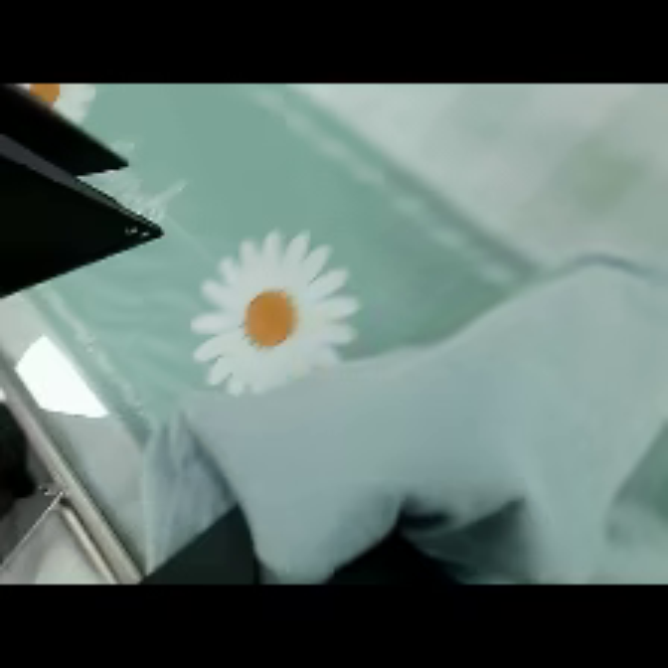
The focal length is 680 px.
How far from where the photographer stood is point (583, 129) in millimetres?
388

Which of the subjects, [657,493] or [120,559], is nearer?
[657,493]

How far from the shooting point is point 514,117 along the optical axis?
40.9 cm

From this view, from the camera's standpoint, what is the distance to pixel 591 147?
38.2 cm

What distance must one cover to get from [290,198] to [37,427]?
0.878 ft

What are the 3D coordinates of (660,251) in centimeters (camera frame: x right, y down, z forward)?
(19.1, -6.1, 35.4)

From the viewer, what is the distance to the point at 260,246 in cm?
47.5

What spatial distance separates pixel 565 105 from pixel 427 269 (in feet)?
0.395

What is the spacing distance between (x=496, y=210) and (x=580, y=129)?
0.062 meters

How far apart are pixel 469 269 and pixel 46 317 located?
34.8cm

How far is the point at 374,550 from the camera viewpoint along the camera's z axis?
148 mm

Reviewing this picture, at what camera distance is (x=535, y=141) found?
0.400 m

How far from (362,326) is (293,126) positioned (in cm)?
16.1

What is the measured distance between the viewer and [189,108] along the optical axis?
0.533 m

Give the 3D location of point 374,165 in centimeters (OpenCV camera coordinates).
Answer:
(5.5, -13.4, 44.7)

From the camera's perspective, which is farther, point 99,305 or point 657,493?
point 99,305

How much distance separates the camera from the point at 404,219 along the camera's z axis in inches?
16.83

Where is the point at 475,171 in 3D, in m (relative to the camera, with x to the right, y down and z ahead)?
(0.112, -0.120, 0.412)

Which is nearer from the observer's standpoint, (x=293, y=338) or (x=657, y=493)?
(x=657, y=493)

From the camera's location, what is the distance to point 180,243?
1.674ft

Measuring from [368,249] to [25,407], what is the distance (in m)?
0.309
